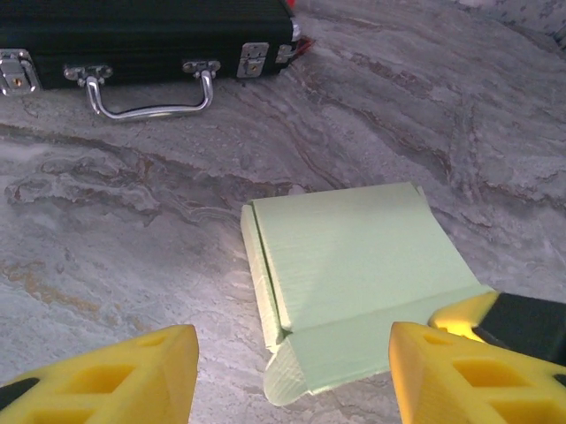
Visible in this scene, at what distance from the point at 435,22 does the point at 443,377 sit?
0.643 metres

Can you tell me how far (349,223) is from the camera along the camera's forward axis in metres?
0.258

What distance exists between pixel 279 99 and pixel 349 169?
10.7 centimetres

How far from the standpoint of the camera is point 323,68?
42.0 cm

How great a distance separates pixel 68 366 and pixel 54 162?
0.253 metres

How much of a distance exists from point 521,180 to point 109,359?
500 millimetres

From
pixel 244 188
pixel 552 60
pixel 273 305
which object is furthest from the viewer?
pixel 552 60

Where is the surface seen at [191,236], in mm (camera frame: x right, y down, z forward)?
(-76, 19, 275)

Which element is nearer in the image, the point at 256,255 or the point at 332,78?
the point at 256,255

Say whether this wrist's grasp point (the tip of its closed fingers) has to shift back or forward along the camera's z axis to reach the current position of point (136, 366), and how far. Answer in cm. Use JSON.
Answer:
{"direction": "back", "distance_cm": 2.4}

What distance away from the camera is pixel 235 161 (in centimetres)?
32.0

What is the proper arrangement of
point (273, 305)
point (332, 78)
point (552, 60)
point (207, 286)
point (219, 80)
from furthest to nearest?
1. point (552, 60)
2. point (332, 78)
3. point (219, 80)
4. point (207, 286)
5. point (273, 305)

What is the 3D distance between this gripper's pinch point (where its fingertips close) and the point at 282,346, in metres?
0.115

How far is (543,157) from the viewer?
1.560ft

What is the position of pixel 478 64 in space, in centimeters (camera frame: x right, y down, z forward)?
(30.2, -23.3, 54.2)

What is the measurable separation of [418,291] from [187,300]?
0.162 metres

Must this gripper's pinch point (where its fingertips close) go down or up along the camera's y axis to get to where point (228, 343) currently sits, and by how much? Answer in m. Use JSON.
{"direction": "down", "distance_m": 0.058}

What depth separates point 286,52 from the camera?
0.351 meters

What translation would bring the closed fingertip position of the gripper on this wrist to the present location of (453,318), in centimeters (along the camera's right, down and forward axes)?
(9.0, 2.3, 9.7)

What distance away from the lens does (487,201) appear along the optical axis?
399mm

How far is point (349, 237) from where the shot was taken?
0.819 ft

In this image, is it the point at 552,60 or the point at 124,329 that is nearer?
the point at 124,329

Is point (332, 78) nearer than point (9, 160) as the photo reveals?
No

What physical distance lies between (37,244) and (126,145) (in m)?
0.103

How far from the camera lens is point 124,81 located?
308mm

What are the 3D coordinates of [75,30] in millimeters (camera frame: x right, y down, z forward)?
(-157, -135, 254)

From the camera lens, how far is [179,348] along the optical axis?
0.080m
